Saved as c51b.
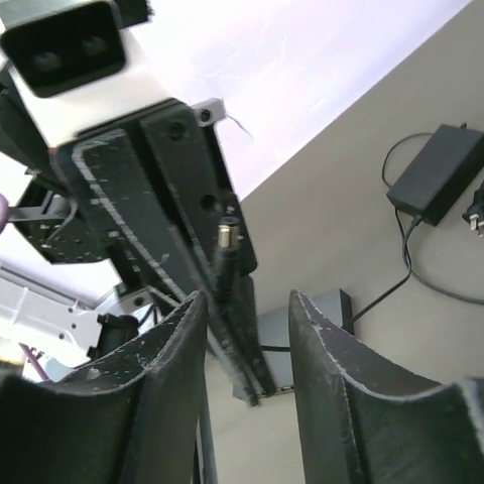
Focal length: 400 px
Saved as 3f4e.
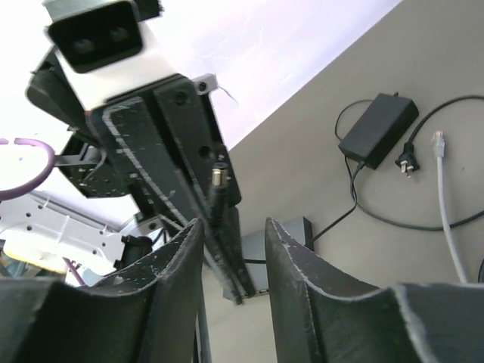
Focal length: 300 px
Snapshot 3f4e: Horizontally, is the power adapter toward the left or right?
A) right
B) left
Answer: A
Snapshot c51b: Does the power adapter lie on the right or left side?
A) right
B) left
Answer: A
